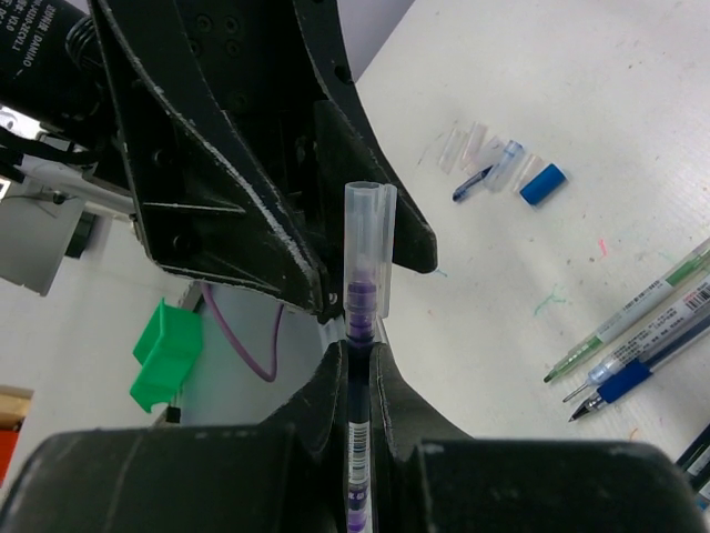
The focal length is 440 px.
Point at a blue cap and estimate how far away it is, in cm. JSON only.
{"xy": [550, 178], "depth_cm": 31.8}
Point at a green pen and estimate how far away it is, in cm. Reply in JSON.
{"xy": [693, 261], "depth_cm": 23.5}
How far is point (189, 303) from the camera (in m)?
0.88
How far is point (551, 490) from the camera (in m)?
0.03
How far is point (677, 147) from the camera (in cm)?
26.3
